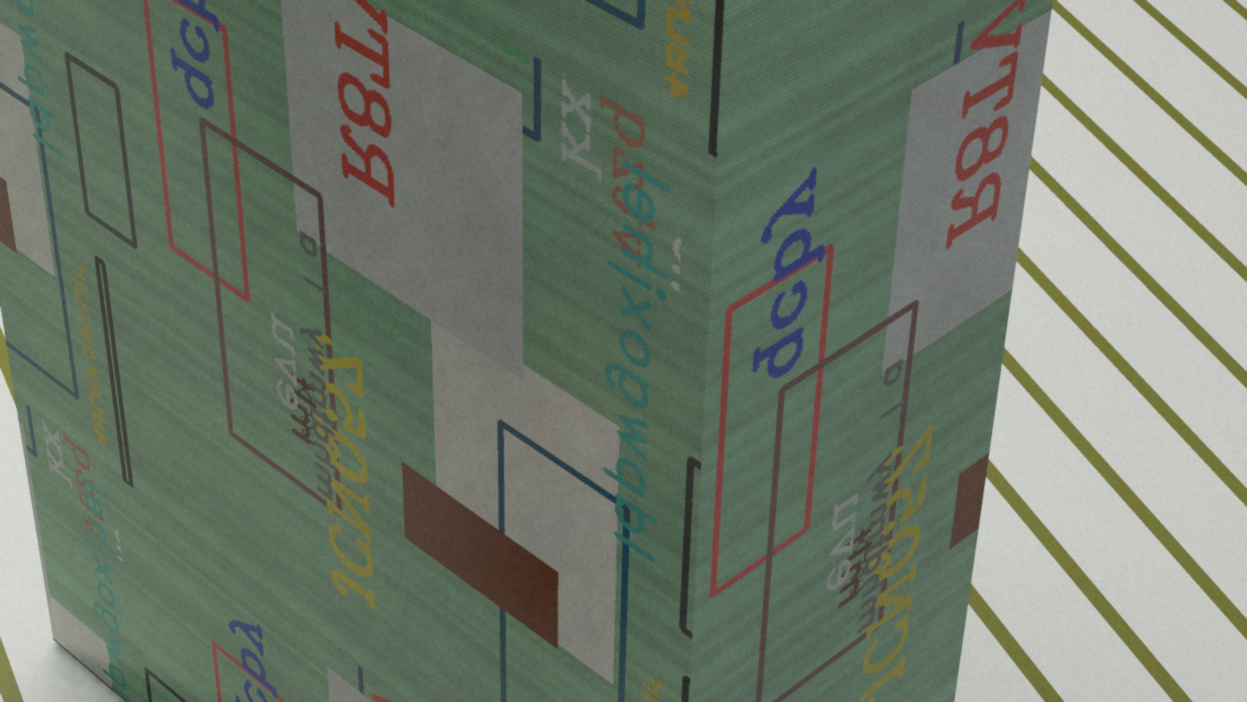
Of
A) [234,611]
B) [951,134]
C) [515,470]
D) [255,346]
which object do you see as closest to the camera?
[951,134]

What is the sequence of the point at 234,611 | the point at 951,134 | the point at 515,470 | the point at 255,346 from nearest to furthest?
1. the point at 951,134
2. the point at 515,470
3. the point at 255,346
4. the point at 234,611

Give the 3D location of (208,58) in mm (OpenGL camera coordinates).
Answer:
(-54, 38, -342)

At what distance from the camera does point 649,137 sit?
0.28m

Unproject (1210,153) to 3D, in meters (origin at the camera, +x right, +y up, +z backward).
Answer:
(0.136, 0.046, -0.605)

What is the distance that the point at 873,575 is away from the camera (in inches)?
13.66

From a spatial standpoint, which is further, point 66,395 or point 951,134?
point 66,395

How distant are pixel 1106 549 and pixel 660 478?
0.21 m

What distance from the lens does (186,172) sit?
1.180ft

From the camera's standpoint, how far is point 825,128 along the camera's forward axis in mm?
288

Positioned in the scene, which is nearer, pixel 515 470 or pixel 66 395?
pixel 515 470

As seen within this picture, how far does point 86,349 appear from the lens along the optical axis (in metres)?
0.41

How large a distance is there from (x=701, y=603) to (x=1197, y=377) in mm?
249

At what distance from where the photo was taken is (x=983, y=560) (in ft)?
1.62

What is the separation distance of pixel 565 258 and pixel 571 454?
29 mm

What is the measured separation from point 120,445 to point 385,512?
71mm

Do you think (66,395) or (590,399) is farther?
(66,395)

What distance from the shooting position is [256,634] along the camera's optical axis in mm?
408

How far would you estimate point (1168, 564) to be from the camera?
0.49 meters

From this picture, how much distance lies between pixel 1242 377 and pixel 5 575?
0.826ft

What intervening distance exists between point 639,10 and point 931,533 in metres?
0.11

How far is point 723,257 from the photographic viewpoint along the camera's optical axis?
28.5cm

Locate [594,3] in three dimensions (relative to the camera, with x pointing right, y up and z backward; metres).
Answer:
(-0.003, 0.037, -0.279)
